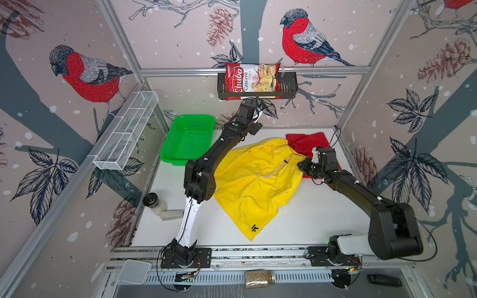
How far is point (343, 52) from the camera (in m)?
0.903
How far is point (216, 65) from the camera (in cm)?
95.8
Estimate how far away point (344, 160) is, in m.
1.067
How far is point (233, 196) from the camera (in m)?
0.912
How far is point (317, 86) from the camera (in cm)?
104.3
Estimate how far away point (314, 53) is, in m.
0.906
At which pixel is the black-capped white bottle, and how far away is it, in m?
(151, 200), 0.792 m
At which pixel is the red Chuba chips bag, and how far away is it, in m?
(243, 81), 0.892 m
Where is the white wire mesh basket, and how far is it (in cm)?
(142, 103), 92.9 cm
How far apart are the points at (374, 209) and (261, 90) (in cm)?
65.8
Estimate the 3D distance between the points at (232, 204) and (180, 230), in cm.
30.9
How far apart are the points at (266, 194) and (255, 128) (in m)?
0.349
